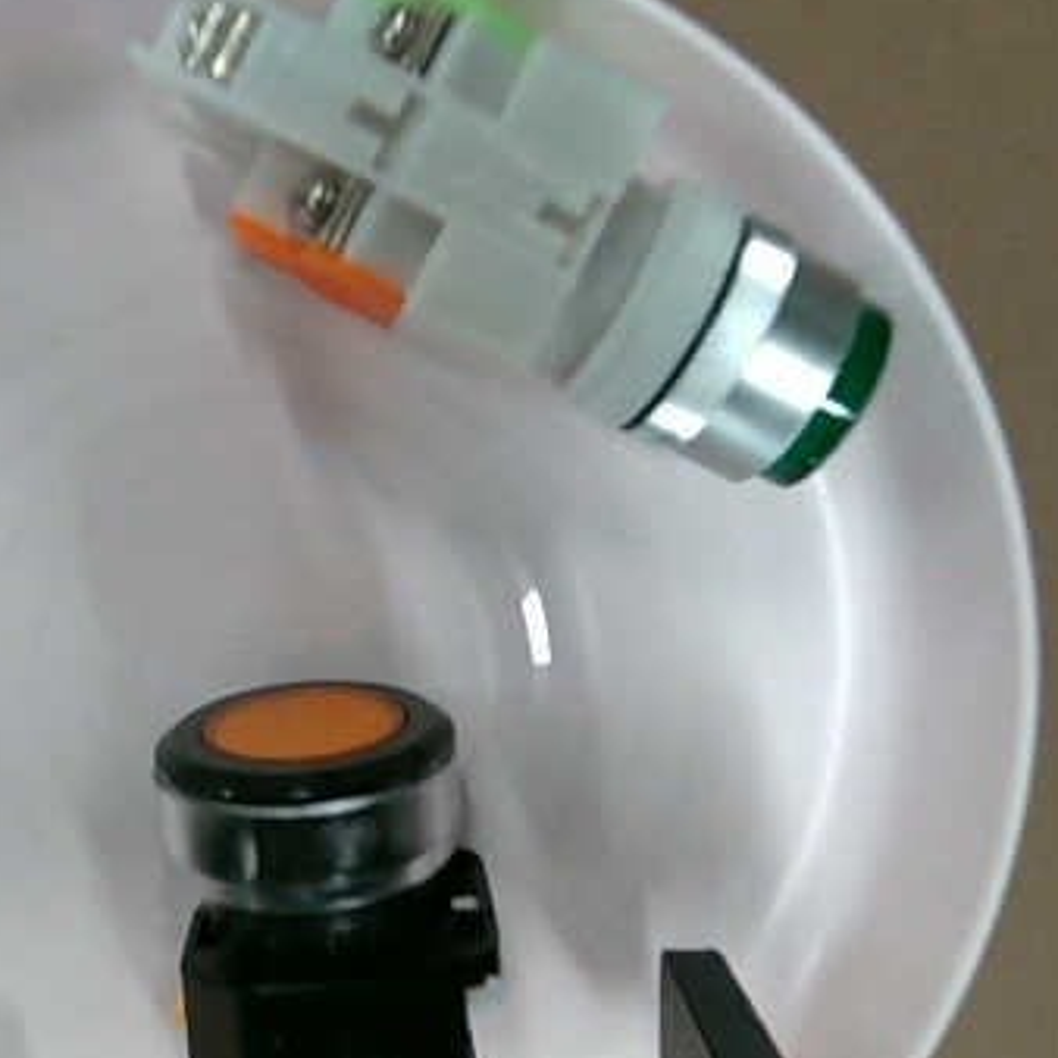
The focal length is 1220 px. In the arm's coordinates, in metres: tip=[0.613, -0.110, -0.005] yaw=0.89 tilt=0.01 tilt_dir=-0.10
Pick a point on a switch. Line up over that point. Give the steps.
Switch: pixel (308, 859)
Spot straight below the gripper: (302, 974)
Offset right in the picture ≈ 0.003 m
Offset up in the picture ≈ 0.030 m
Picture right, in the arm's axes = (cos(yaw), sin(yaw)) = (cos(0.89), sin(0.89)) = (0.629, 0.777)
Picture up, in the arm's axes = (-sin(yaw), cos(yaw)) = (-0.777, 0.629)
Move = offset right × picture right + offset up × picture up = 0.003 × (0.629, 0.777) + 0.030 × (-0.777, 0.629) = (-0.021, 0.021) m
New position = tip + move = (0.613, -0.110) + (-0.021, 0.021) = (0.592, -0.089) m
Distance to move = √((-0.021)² + 0.021²) = 0.030 m
Lined up to begin with (within 0.02 m)? 0.030 ≥ 0.02, so no
